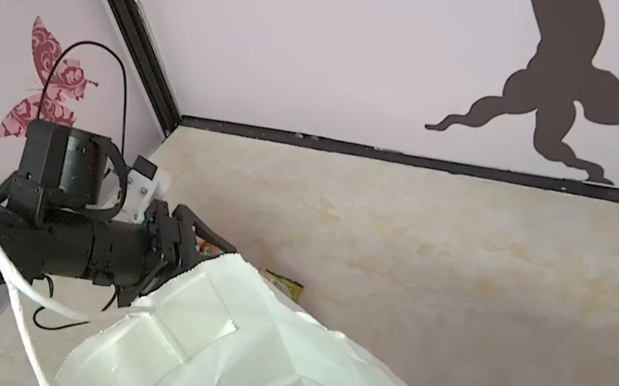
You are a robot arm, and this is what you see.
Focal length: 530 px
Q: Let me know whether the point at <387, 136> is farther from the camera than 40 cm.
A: yes
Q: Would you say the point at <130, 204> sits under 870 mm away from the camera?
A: yes
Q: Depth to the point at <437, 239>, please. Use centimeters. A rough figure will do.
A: around 63 cm
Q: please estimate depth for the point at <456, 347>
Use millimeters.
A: around 538 mm
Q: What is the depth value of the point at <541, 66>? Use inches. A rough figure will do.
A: around 25 in
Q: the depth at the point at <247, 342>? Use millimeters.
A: around 338 mm
